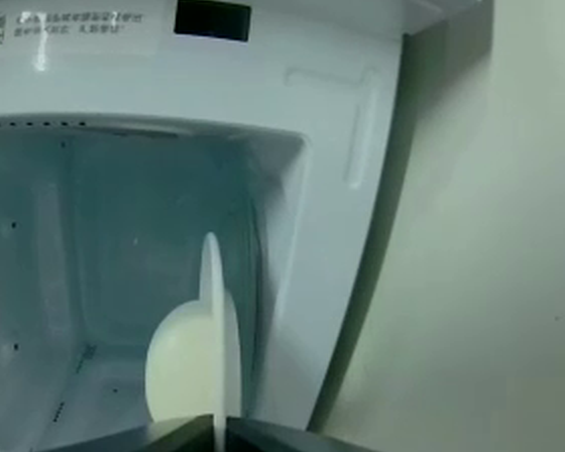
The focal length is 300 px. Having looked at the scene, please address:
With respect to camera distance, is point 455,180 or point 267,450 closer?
point 267,450

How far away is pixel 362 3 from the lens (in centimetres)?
8.6

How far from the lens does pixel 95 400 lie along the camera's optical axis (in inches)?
10.88

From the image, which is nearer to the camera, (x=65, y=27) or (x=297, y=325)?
(x=65, y=27)

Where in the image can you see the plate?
[210, 329]

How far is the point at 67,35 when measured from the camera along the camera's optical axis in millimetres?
73

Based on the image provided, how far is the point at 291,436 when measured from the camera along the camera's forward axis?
3.43 inches

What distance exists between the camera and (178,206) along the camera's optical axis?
13.49 inches

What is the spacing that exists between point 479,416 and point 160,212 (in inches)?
13.43

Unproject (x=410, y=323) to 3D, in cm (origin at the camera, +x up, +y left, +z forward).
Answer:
(-3.8, -5.3, 11.7)

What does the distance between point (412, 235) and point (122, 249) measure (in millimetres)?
328

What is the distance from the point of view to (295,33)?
92 mm

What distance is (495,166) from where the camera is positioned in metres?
0.089

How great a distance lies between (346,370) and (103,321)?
341 millimetres

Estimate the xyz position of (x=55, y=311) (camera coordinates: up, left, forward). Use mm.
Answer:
(-95, 266, 288)

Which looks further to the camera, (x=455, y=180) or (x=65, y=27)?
(x=455, y=180)

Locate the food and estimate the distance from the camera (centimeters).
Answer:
(176, 360), 13.7 centimeters

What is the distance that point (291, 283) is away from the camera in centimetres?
11.7

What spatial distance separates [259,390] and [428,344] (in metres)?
0.081
